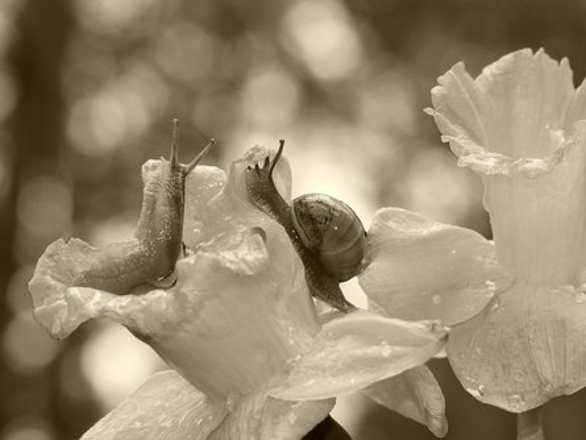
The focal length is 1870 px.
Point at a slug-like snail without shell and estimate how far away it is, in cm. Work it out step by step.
Location: (148, 233)
Endpoints: (113, 293), (211, 140)
Size in pixels = sqrt((211 - 113)^2 + (293 - 140)^2) = 182 px
Actual size ≈ 3.0 cm
Distance from the camera = focal length * actual size / size in pixels = 1870 * 3.0 / 182 = 30.8 cm
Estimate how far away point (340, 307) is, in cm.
31.2
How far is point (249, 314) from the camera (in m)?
0.305
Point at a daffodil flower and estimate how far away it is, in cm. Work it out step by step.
Location: (539, 235)
Endpoints: (515, 411), (541, 53)
Size in pixels = sqrt((541 - 515)^2 + (411 - 53)^2) = 359 px
Actual size ≈ 6.4 cm
Distance from the camera = focal length * actual size / size in pixels = 1870 * 6.4 / 359 = 33.3 cm
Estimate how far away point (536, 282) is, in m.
0.333
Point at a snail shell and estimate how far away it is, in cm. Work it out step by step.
Location: (331, 233)
Endpoints: (303, 195), (358, 273)
Size in pixels = sqrt((358 - 303)^2 + (273 - 195)^2) = 95 px
Actual size ≈ 1.6 cm
Distance from the camera = focal length * actual size / size in pixels = 1870 * 1.6 / 95 = 31.5 cm
